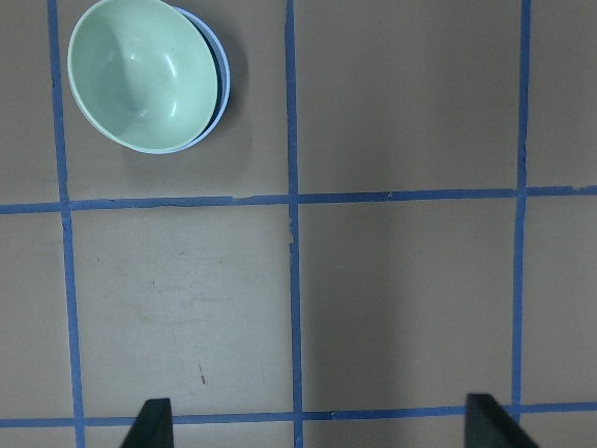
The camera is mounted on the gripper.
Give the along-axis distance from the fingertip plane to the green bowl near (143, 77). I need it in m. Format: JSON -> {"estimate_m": 0.341}
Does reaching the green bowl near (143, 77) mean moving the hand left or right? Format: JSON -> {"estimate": "left"}
